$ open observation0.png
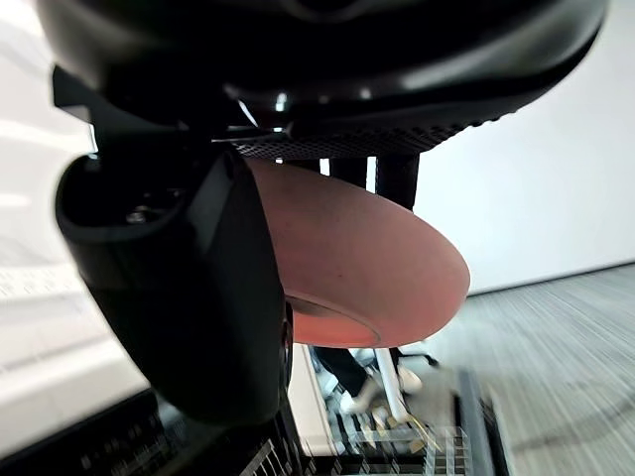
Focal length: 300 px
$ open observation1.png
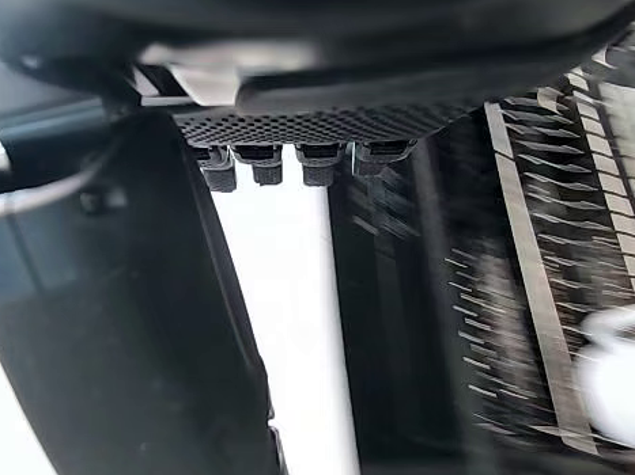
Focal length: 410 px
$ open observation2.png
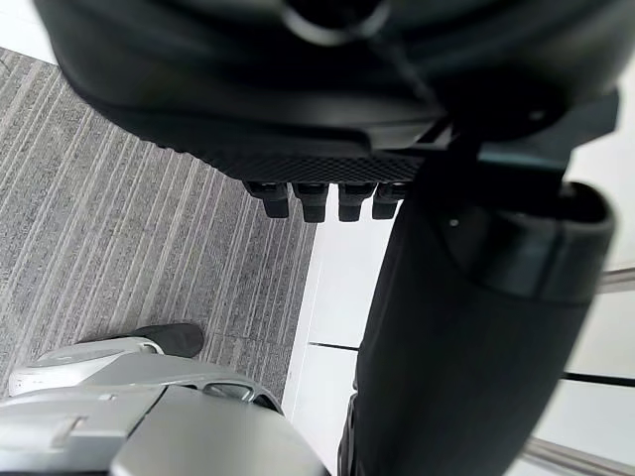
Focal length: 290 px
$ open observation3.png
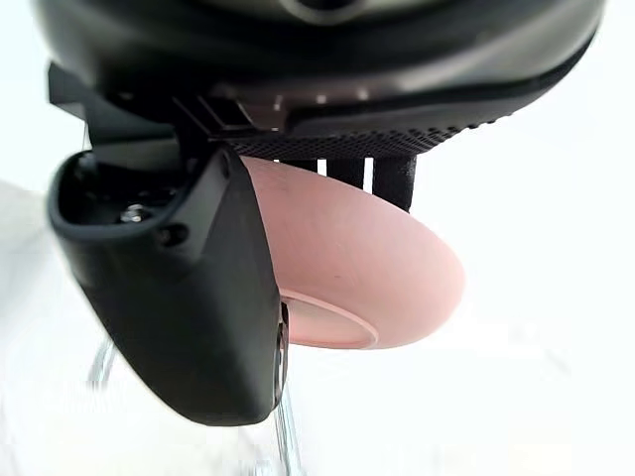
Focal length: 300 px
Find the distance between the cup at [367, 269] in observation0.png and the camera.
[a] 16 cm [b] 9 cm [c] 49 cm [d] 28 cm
[b]
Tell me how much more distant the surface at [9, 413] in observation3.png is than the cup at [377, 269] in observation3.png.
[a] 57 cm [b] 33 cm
[a]
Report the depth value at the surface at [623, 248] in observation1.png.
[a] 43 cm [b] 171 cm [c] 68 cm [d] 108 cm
[a]
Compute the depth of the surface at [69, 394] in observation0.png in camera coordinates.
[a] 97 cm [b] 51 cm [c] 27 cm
[c]
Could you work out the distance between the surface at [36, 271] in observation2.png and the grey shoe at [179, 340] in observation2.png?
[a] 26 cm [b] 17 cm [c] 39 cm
[a]
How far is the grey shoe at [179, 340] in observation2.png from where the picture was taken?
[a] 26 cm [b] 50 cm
[b]
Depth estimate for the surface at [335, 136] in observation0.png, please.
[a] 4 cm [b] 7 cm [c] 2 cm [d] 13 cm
[b]
